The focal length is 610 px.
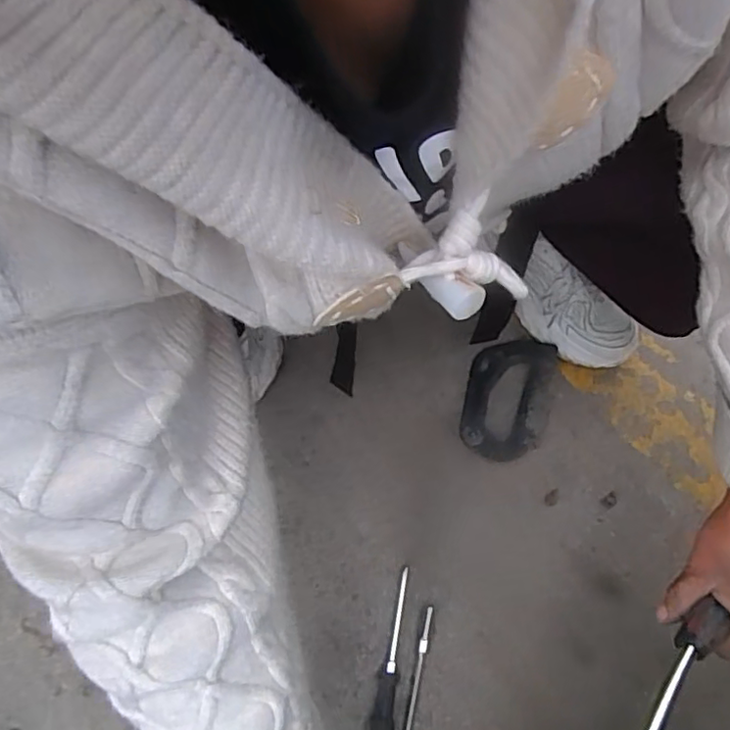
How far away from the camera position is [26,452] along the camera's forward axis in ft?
0.833

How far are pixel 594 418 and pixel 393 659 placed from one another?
338 millimetres

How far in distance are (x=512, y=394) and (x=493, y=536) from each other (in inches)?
6.30

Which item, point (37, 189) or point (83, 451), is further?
point (83, 451)

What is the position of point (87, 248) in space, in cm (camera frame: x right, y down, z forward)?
(-8.7, -3.6, 20.1)

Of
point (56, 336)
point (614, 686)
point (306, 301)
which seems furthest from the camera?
point (614, 686)

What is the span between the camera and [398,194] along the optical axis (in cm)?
26.7

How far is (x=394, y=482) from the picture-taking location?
2.153 ft

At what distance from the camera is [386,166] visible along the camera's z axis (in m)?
0.256

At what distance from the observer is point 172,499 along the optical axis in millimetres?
306

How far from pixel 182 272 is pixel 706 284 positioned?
12.15 inches

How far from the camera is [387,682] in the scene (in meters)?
0.556

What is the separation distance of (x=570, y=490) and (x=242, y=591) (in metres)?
0.419

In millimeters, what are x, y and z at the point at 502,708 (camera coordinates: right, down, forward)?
(129, 323, 550)

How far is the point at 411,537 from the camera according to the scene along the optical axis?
628 mm

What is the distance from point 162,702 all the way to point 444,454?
39.4cm

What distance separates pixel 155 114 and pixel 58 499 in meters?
0.173

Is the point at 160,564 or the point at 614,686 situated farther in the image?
the point at 614,686

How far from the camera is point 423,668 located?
0.565 meters

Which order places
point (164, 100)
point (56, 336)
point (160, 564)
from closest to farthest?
1. point (164, 100)
2. point (56, 336)
3. point (160, 564)

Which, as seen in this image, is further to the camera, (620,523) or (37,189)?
(620,523)

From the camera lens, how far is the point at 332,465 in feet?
2.162

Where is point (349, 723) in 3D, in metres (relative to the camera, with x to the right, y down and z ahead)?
(-0.014, 0.330, 0.548)
